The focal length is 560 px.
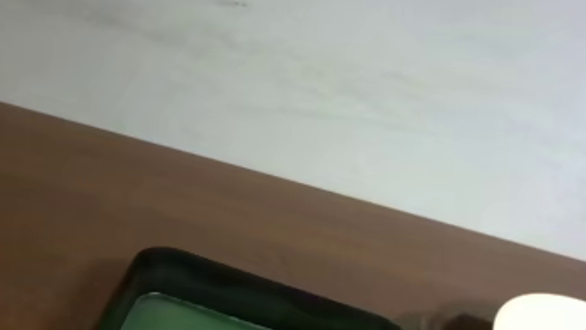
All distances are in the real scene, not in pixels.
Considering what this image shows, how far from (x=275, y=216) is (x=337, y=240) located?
0.211ft

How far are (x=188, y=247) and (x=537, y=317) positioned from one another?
0.288m

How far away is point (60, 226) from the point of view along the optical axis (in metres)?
0.419

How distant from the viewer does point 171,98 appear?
605 mm

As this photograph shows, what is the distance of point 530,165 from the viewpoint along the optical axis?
2.143 feet

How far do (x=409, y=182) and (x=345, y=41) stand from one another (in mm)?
177

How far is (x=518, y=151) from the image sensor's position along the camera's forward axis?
0.646m

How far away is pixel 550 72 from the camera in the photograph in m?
0.613

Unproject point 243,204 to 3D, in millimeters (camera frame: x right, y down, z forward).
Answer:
(-51, 40, 556)

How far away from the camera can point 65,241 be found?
1.323 ft

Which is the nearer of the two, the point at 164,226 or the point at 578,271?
the point at 164,226

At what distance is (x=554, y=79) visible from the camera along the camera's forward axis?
0.615 m

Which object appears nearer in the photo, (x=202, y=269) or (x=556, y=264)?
(x=202, y=269)

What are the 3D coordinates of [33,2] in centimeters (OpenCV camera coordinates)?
(-27.1, -17.1, 55.9)

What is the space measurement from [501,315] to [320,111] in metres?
0.279

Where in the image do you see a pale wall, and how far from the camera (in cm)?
[347,38], 59.0 cm

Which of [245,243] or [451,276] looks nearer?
[245,243]

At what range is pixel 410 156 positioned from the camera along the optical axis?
0.644 metres
